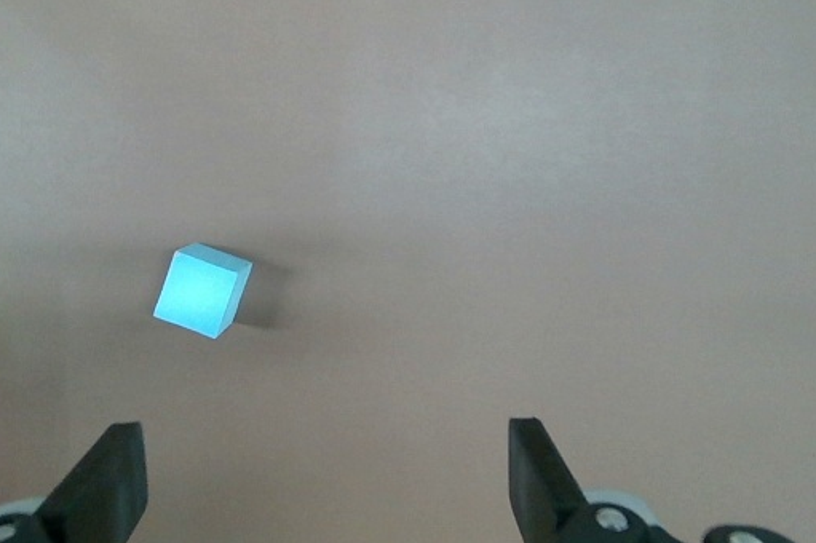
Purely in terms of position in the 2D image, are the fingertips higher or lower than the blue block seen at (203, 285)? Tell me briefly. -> In the 2D image, the fingertips appear lower than the blue block seen at (203, 285).
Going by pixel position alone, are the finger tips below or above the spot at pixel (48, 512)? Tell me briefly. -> The finger tips appear above the spot at pixel (48, 512) in the picture.
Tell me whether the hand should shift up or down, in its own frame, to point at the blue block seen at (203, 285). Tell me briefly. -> Move the gripper down.
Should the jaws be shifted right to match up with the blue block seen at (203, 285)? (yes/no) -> No
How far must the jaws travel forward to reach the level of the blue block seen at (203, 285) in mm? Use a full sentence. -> Measured along the approach axis, the fingertips are short of the blue block seen at (203, 285) by 362 mm.
